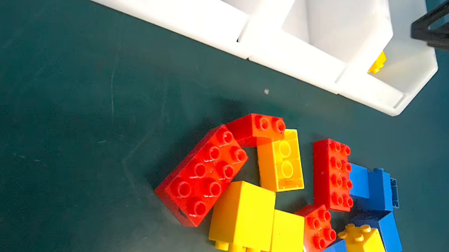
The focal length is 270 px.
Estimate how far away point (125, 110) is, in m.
0.175
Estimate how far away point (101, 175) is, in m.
0.160
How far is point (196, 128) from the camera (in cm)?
20.3
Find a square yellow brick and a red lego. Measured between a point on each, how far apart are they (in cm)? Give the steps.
Square yellow brick: at (241, 220), depth ≈ 17.6 cm
Red lego: at (190, 189), depth ≈ 16.7 cm
Difference in the image plane ≈ 3.8 cm
Depth difference = 17.6 - 16.7 = 0.9 cm
Total distance = √(difference in the image plane² + depth difference²) = √(3.8² + 0.9²) = 3.9 cm
